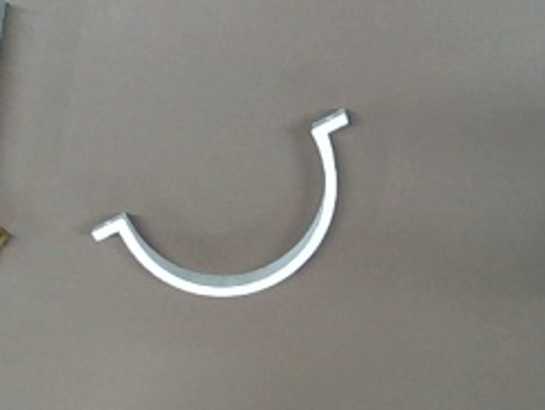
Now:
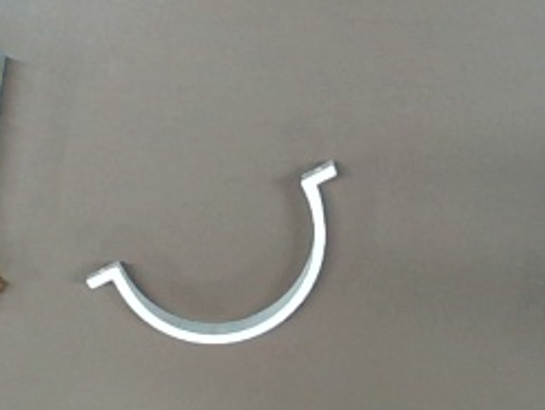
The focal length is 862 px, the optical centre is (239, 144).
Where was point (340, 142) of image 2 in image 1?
[351, 90]
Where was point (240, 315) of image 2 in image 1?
[249, 268]
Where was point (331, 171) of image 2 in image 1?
[342, 120]
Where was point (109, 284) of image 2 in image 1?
[115, 236]
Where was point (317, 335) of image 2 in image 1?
[328, 288]
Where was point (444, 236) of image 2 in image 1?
[459, 186]
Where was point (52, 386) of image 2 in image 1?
[58, 340]
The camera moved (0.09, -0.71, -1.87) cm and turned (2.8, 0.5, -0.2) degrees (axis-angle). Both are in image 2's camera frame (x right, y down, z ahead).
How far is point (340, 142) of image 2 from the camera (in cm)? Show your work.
In image 1: (351, 90)
Lens distortion: small
With the camera's turn undone = (351, 90) rotated by (-2.8, -0.5, 0.2) degrees = (343, 133)
Parallax in y = 133 - 142 = -9 px, too small to triangulate
Depth by eye ≈ 62.9 cm
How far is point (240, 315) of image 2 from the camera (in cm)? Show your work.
In image 1: (249, 268)
Lens distortion: small
With the camera's turn undone = (249, 268) rotated by (-2.8, -0.5, 0.2) degrees = (241, 311)
Parallax in y = 311 - 315 = -4 px, too small to triangulate
Depth by eye ≈ 64.8 cm
